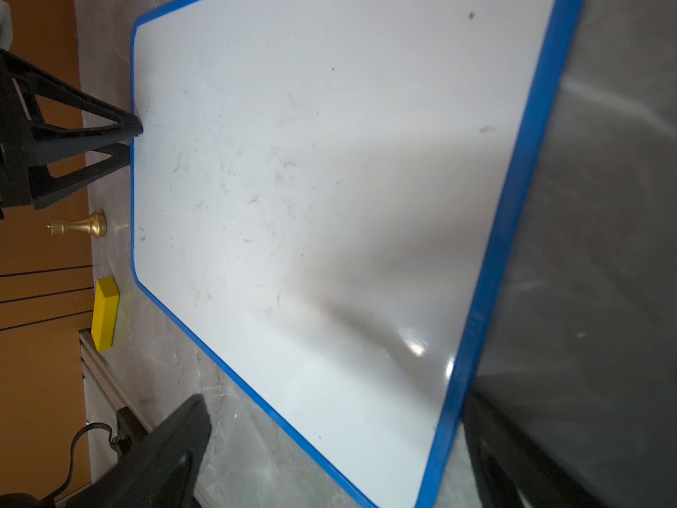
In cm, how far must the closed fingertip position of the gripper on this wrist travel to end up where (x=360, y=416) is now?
4.0

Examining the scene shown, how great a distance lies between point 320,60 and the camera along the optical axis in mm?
120

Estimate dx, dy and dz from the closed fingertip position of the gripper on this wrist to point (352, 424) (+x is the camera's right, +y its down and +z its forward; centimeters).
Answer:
(0.6, 2.5, 3.8)

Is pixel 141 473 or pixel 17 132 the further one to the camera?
pixel 17 132

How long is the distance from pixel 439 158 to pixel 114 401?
1.582 feet

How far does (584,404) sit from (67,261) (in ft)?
1.970

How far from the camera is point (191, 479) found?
0.086 m

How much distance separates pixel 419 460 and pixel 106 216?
0.395 metres

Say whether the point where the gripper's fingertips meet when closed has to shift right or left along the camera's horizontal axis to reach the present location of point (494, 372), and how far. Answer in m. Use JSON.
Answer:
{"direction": "right", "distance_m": 0.051}

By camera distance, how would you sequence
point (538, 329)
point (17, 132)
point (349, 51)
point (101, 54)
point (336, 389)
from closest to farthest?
point (538, 329)
point (349, 51)
point (336, 389)
point (17, 132)
point (101, 54)

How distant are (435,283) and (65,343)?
1.997 ft

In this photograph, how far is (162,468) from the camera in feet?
0.240

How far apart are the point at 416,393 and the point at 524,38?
0.377ft

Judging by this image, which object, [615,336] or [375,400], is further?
[375,400]

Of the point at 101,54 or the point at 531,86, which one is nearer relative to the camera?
the point at 531,86

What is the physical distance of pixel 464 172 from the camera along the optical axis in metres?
0.093

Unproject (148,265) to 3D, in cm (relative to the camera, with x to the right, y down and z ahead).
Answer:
(-17.7, 1.0, 26.5)

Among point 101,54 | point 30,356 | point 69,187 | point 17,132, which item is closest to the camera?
point 17,132

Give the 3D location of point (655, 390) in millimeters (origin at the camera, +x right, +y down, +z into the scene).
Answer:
(80, 32, 72)

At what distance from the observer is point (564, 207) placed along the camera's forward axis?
0.080 meters

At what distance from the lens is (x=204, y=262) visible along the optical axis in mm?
200

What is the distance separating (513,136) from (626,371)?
0.217 feet

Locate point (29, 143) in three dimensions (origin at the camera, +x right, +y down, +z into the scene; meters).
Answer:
(-0.190, -0.063, 0.173)

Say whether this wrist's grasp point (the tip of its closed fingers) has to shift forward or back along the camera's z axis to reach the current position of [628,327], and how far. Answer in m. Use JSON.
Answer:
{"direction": "back", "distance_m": 0.022}

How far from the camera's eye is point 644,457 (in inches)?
2.94

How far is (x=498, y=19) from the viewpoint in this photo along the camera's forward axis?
0.083 meters

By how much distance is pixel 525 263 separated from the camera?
0.284 ft
